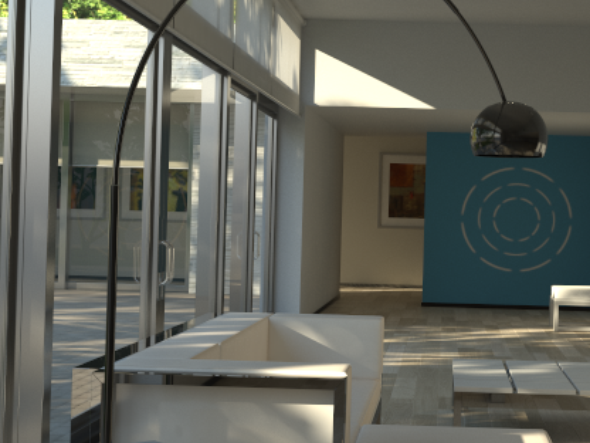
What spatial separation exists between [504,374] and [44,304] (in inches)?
110

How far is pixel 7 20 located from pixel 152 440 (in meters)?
1.84

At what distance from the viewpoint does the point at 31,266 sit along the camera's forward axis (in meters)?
4.87

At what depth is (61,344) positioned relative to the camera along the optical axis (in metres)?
5.22

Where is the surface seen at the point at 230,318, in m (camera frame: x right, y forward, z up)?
(-0.29, 5.79, -0.44)

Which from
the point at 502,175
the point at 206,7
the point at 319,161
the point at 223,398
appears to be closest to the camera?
the point at 223,398

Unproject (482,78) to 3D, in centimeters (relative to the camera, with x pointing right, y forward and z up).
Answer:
(185, 1224, 140)

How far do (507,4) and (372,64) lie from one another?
5.70 ft

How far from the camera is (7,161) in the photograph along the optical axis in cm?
480

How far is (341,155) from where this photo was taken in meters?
16.7

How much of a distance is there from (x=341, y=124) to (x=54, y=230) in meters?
10.2

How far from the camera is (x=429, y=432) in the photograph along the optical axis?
4.49 metres

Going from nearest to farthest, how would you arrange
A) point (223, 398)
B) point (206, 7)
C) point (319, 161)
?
point (223, 398) → point (206, 7) → point (319, 161)

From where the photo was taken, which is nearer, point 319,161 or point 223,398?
point 223,398

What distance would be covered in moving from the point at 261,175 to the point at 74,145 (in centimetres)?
650

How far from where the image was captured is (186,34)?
23.3ft

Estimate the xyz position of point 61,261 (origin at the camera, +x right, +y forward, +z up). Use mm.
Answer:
(-930, 5188, -161)

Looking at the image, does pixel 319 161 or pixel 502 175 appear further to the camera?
pixel 502 175

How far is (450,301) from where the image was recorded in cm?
1571

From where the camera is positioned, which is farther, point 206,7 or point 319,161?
point 319,161

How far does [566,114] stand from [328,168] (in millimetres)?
3518

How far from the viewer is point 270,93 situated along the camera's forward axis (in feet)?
34.1

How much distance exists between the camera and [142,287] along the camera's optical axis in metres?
6.55
